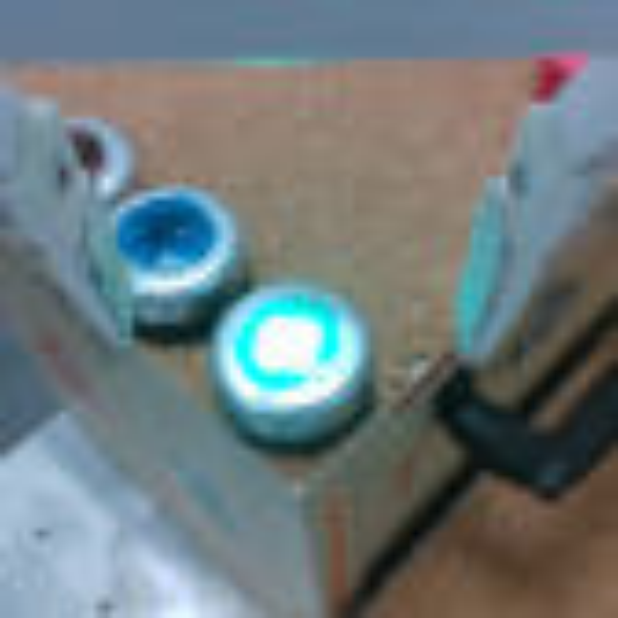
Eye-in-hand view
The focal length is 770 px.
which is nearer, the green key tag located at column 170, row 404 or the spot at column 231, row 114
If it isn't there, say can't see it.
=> can't see it
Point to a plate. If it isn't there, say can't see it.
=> can't see it
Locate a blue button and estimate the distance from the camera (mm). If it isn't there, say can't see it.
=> column 172, row 246, 343 mm
